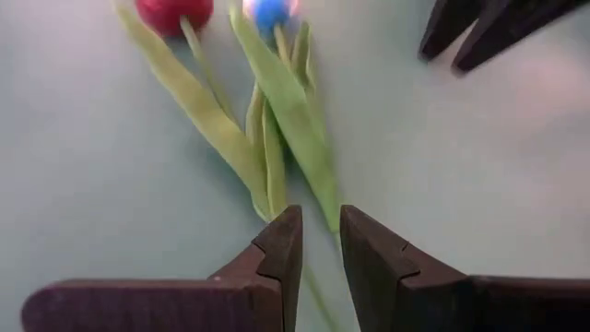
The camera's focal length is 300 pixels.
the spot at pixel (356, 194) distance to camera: 6 in
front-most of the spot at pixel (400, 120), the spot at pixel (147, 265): the spot at pixel (147, 265)
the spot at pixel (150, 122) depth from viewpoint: 5 in
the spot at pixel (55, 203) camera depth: 4 in
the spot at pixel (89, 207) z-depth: 4 in
